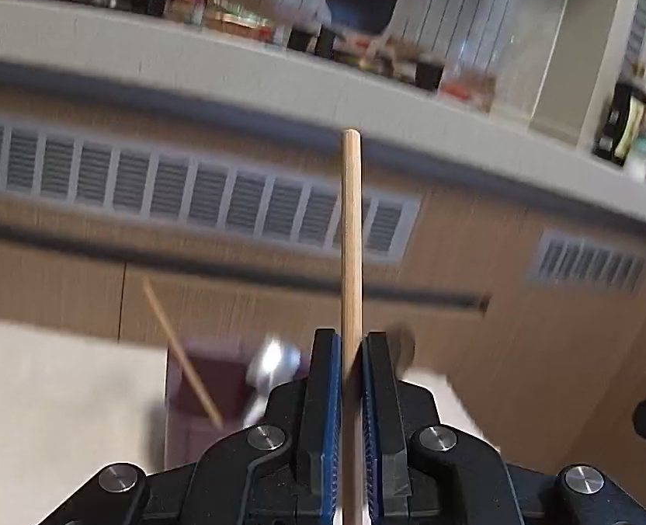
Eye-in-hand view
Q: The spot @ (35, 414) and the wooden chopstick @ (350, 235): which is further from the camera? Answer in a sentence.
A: The more distant is the spot @ (35, 414).
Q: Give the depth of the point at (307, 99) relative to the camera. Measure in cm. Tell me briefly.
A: About 39.0 centimeters.
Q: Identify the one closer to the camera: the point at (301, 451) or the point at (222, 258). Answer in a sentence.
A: It looks like the point at (301, 451) is nearer.
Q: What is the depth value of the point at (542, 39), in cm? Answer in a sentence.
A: I'd estimate 100.7 centimeters.
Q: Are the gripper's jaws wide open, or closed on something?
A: Closed on a thin wooden stick
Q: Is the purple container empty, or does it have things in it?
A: It has things in it
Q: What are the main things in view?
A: Black gripper, wooden sticks, purple container, metal spoon, vents, wood-look panels, cluttered counter
